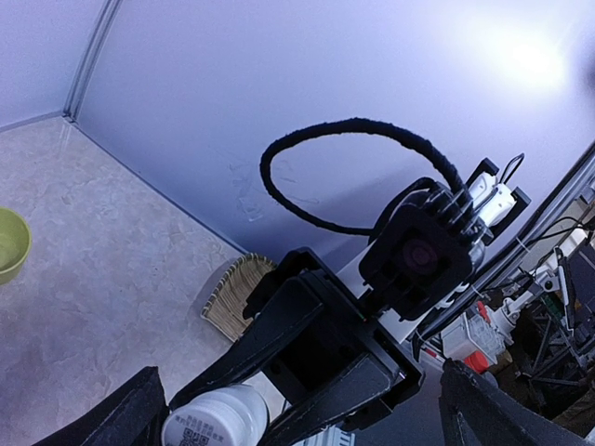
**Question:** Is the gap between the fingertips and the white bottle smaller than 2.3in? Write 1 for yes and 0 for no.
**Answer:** 1

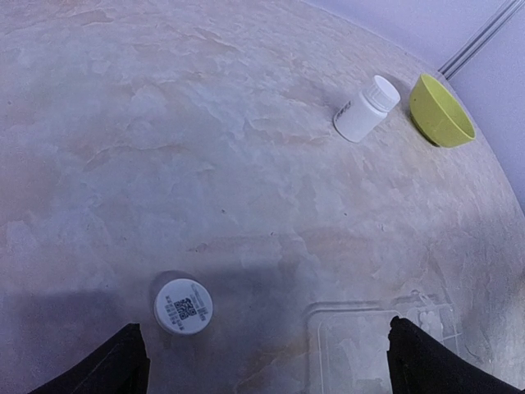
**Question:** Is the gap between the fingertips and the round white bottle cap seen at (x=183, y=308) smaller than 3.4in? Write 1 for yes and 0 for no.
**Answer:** 1

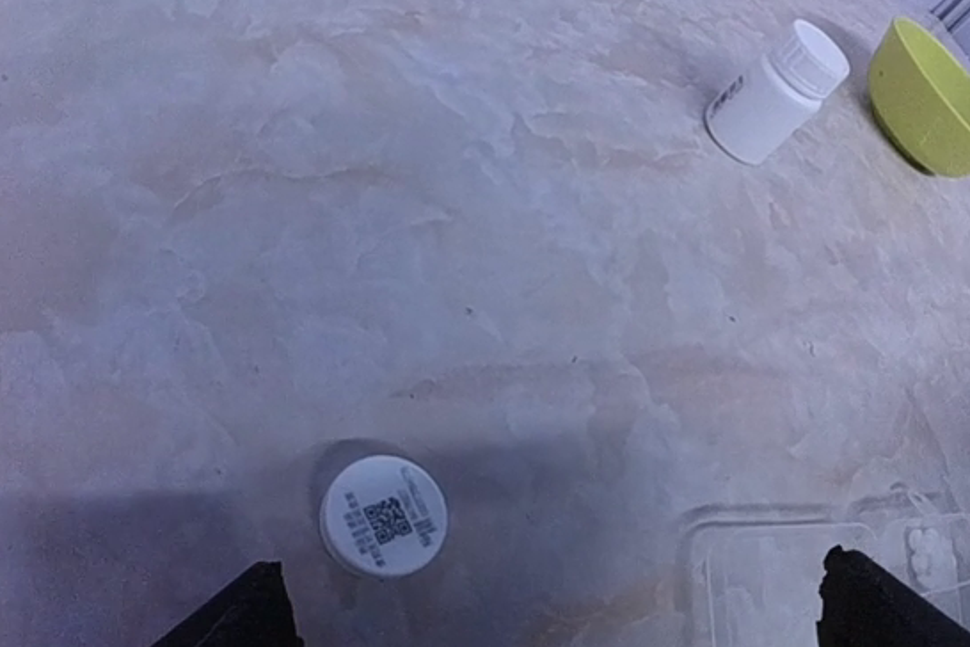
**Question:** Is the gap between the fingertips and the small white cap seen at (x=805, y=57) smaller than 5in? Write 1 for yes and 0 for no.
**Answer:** 0

